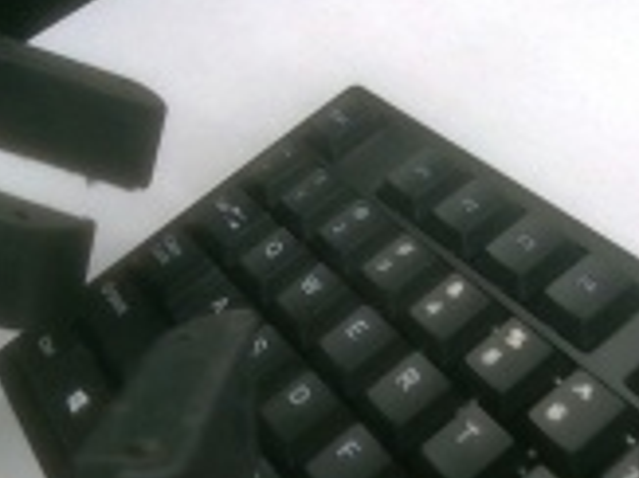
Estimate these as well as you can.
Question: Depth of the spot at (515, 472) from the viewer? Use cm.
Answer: 15.0 cm.

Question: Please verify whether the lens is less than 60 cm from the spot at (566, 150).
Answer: Yes.

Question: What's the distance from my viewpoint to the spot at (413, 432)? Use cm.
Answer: 16.4 cm.

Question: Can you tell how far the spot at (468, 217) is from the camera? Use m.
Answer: 0.194 m.

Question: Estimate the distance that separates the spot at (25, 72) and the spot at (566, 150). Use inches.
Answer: 5.4 in.

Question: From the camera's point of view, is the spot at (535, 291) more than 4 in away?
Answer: Yes.

